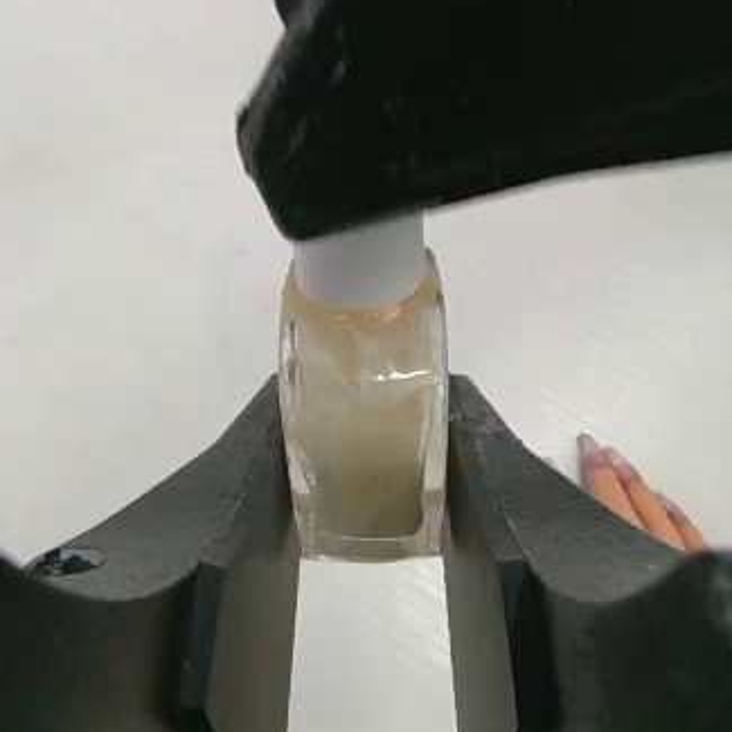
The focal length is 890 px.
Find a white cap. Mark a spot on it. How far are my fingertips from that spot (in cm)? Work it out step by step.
Where the fingertips would meet: at (373, 393), depth ≈ 14.9 cm
White cap: at (361, 260), depth ≈ 10.1 cm
Ahead = object depth − fingertip depth = 10.1 − 14.9 = -4.8 cm
Right of the fingertips ≈ -0.1 cm
Down from the fingertips ≈ -2.1 cm
Total distance = √(ahead² + right² + down²) = √((-4.8)² + (-0.1)² + (-2.1)²) = 5.2 cm
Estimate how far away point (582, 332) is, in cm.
46.6
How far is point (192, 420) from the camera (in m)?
0.42
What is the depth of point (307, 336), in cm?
10.6
